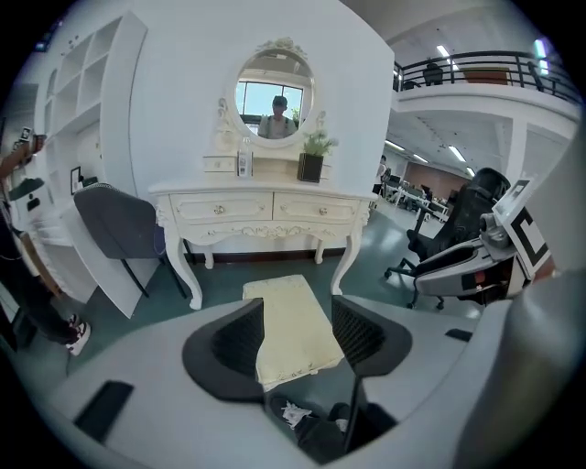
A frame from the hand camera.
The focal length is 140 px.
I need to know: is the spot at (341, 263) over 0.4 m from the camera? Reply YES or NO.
YES
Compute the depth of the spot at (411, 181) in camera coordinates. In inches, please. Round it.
about 176 in
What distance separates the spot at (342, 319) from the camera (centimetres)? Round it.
about 8 cm
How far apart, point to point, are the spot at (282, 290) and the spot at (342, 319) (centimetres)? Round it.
about 45 cm
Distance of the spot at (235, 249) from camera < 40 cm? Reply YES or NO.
NO
